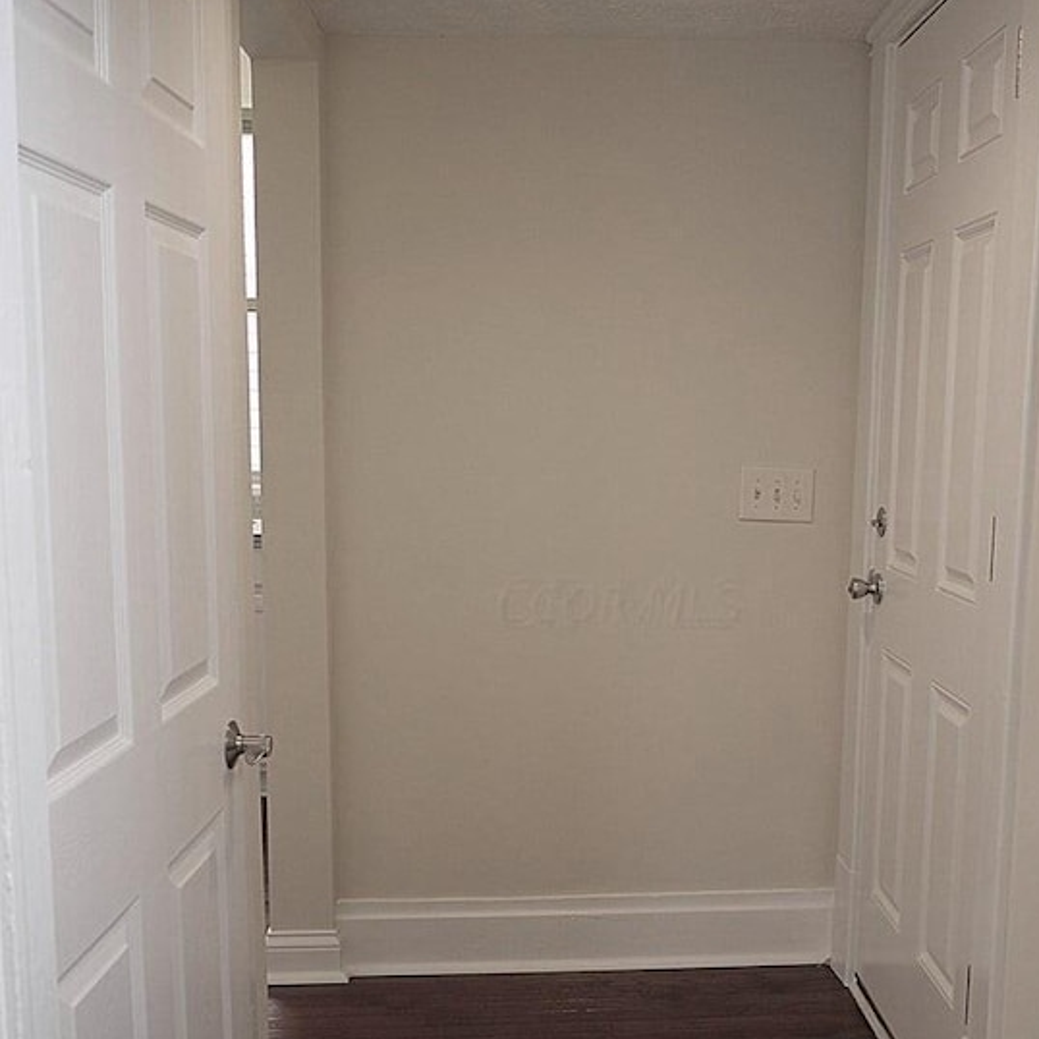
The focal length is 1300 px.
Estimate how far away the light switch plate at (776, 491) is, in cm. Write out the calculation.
Opposite edges: (739, 494), (814, 494)
Real span ≈ 18.0 cm
Span in pixels = 814 - 739 = 75 px
Distance from the camera = focal length * real span / span in pixels = 1300 * 18.0 / 75 = 312.0 cm
